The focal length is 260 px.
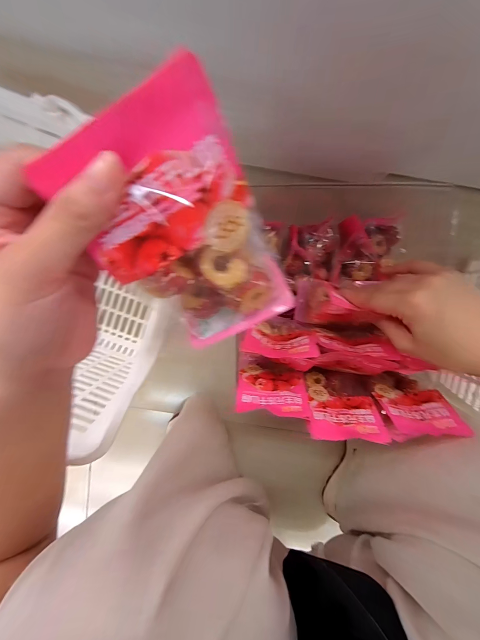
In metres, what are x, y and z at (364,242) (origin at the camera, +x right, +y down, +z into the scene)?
(0.178, -0.111, 0.378)

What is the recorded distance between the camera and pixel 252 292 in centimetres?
16.7

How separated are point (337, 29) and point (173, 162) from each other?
51.9cm

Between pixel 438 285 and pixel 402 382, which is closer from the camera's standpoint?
pixel 438 285

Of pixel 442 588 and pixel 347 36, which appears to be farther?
pixel 347 36

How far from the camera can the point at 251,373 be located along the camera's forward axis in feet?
1.07

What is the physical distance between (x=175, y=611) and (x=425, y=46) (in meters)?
0.65

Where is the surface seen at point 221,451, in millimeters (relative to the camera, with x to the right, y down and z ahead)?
(-26, 189, 381)

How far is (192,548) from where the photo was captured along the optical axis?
0.490 feet

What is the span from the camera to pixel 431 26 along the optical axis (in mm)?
364

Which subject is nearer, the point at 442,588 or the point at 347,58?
the point at 442,588

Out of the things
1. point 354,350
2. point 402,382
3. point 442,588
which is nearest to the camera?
point 442,588

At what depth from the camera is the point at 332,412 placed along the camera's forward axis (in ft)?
0.98

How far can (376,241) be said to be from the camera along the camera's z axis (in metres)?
0.39

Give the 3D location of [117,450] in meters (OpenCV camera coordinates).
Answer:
(-0.200, 0.213, 0.431)

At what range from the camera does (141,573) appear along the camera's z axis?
12.7 centimetres

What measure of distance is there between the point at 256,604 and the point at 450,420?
10.17 inches

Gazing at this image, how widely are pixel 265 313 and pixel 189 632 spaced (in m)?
0.16

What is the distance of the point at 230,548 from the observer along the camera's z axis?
0.16 m

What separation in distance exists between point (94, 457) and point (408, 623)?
0.27 metres

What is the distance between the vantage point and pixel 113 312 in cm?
46.7

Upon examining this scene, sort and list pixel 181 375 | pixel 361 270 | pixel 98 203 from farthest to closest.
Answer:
pixel 181 375 → pixel 361 270 → pixel 98 203

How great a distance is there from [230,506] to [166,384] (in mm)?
310
